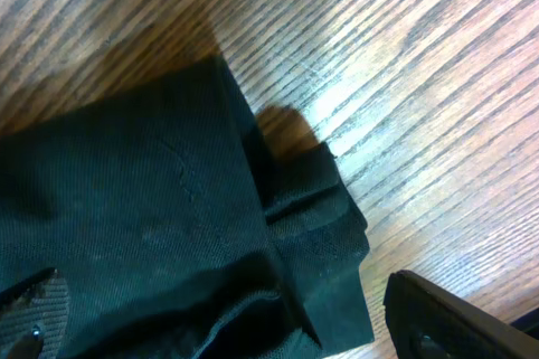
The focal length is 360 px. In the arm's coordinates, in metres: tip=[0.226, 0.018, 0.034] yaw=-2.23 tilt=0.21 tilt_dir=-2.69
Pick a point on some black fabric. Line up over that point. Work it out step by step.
Black fabric: at (135, 196)
Spot straight below the gripper: (211, 230)
Offset right in the picture: about -0.022 m
Offset up in the picture: about 0.013 m
Picture right, in the arm's axes = (cos(yaw), sin(yaw)) = (cos(-2.23), sin(-2.23)) = (-0.612, -0.790)
Picture up, in the arm's axes = (-sin(yaw), cos(yaw)) = (0.790, -0.612)
Move = offset right * picture right + offset up * picture up = -0.022 * (-0.612, -0.790) + 0.013 * (0.790, -0.612) = (0.024, 0.009) m
Goal = tip + move = (0.226, 0.018) + (0.024, 0.009) = (0.250, 0.027) m
Length of the move = sqrt(0.024^2 + 0.009^2) = 0.026 m
Lined up before the move (within 0.02 m)? 0.026 >= 0.02, so no
